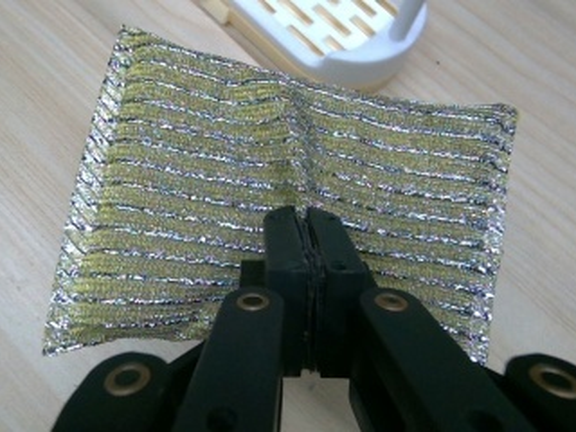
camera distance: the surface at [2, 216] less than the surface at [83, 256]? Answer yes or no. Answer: no
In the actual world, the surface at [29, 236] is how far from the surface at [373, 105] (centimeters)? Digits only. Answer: 14.8
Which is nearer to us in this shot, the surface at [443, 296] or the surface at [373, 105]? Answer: surface at [443, 296]
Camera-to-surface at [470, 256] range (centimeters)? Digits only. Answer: 11.7
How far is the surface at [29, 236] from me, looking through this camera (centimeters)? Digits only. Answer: 15.8
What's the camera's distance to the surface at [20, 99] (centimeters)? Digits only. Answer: 17.3
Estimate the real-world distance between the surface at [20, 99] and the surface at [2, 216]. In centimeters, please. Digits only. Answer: 5.6
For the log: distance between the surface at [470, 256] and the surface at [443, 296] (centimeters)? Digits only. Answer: 1.5
